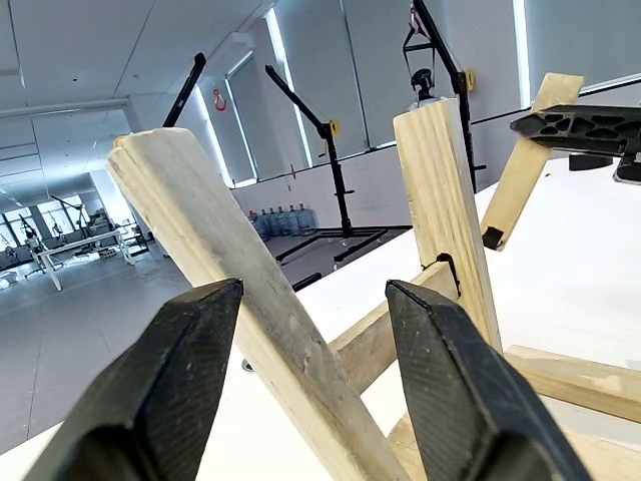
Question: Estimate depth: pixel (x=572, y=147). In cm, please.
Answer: The camera is 21.1 cm from pixel (x=572, y=147).

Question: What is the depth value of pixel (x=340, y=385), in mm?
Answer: Roughly 112 mm.

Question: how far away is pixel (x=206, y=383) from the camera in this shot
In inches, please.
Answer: About 2.9 in from the camera.

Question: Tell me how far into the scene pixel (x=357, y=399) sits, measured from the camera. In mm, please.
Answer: The camera is 116 mm from pixel (x=357, y=399).

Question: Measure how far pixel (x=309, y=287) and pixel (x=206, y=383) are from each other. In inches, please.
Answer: Straight line: 19.5 in.

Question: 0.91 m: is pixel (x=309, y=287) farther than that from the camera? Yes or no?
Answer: No

